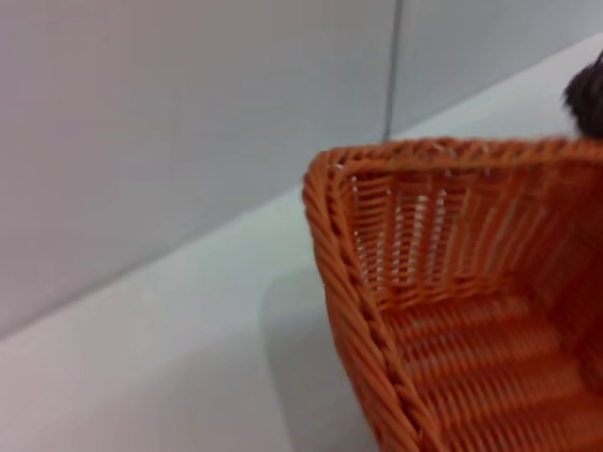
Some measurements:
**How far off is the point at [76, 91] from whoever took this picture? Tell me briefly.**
Estimated at 343 mm.

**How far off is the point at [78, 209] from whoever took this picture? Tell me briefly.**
Estimated at 408 mm.

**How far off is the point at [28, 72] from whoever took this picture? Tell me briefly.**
Estimated at 319 mm.

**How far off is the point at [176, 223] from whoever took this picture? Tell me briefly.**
Estimated at 478 mm.

